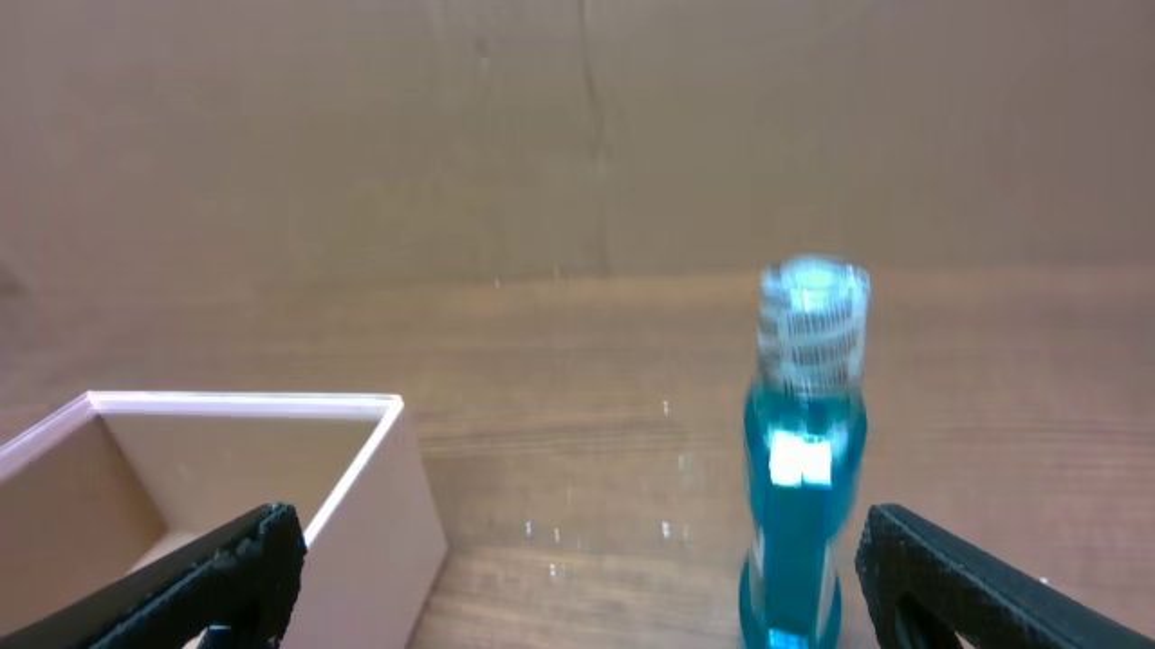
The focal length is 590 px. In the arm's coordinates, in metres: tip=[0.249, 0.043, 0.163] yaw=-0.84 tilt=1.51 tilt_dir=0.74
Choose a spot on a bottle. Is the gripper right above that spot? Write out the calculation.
Bottle: at (803, 402)
Going straight down, the gripper lands: below the image
Error right in the image ≈ 0.066 m
Error up in the image ≈ 0.079 m
Image right, in the arm's axes = (cos(yaw), sin(yaw)) = (cos(-0.84), sin(-0.84)) = (0.667, -0.745)
Image up, in the arm's axes = (-sin(yaw), cos(yaw)) = (0.745, 0.667)
Move = error right × image right + error up × image up = 0.066 × (0.667, -0.745) + 0.079 × (0.745, 0.667) = (0.103, 0.004) m
Goal = tip + move = (0.249, 0.043) + (0.103, 0.004) = (0.352, 0.047) m
Length of the move = √(0.103² + 0.004²) = 0.103 m
Lined up (within 0.02 m)? 0.103 ≥ 0.02, so no
